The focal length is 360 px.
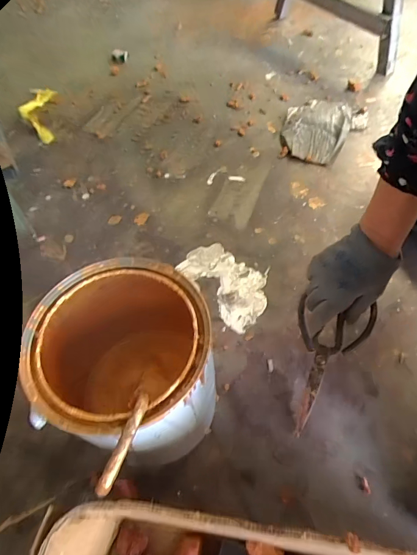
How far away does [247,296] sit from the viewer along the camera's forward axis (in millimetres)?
573

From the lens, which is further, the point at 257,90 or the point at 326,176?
the point at 257,90

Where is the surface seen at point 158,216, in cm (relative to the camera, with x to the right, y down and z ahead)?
(-9.4, -11.5, 68.4)

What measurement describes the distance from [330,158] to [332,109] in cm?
16.8

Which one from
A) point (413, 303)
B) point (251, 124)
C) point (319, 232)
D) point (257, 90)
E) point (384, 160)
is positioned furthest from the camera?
point (257, 90)

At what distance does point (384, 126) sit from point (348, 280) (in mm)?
569

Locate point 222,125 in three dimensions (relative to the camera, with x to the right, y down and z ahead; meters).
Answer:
(0.034, -0.356, 0.842)

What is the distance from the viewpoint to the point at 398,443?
1.446ft

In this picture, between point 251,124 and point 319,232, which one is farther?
point 251,124

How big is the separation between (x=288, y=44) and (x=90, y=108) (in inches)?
23.29

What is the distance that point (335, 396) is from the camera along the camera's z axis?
18.77 inches

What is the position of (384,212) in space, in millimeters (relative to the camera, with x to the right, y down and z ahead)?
(200, -75, 410)

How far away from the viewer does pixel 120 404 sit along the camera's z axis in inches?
17.70

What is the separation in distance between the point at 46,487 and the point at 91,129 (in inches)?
29.91

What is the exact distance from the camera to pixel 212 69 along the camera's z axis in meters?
1.023

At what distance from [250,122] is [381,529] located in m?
0.782

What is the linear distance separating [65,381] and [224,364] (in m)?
0.209

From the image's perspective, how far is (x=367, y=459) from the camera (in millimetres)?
433

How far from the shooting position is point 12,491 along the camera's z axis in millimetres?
443

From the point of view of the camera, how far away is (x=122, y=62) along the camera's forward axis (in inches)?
42.66

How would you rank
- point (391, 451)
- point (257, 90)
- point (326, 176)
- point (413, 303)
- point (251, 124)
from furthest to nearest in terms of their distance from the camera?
point (257, 90)
point (251, 124)
point (326, 176)
point (413, 303)
point (391, 451)

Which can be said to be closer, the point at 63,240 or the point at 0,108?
the point at 63,240

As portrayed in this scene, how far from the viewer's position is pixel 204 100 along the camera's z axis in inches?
35.87
